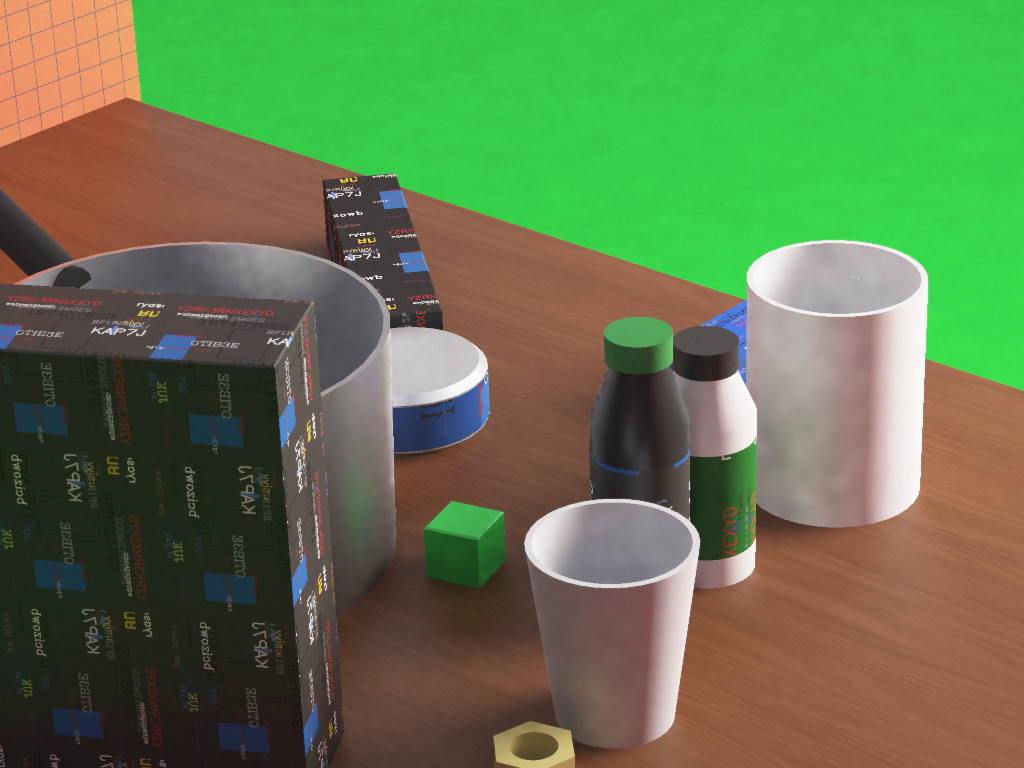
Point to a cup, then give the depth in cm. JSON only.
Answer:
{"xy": [613, 626], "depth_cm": 114.2}

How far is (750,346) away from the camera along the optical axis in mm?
1329

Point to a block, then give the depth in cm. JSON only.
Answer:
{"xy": [464, 544], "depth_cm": 128.8}

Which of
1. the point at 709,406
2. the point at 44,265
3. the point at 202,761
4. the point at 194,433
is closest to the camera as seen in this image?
the point at 194,433

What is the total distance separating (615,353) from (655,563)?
9.2 cm

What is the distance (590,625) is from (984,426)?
355 mm

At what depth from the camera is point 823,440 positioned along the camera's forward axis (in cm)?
131.6

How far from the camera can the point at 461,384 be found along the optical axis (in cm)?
140.7

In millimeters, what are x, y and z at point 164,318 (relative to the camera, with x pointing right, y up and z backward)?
(-135, 25, -1092)

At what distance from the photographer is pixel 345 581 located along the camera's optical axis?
4.190 ft

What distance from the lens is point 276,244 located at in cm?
164.9

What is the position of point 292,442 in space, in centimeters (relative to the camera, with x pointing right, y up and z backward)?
(-8.5, -2.3, -108.3)

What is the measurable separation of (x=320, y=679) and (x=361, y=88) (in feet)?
10.460

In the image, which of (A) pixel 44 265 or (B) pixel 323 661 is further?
(A) pixel 44 265

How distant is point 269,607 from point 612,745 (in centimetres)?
16.9

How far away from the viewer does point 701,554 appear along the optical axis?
1.283 m

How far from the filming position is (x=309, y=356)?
1.100 metres

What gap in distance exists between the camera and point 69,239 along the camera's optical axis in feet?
5.461
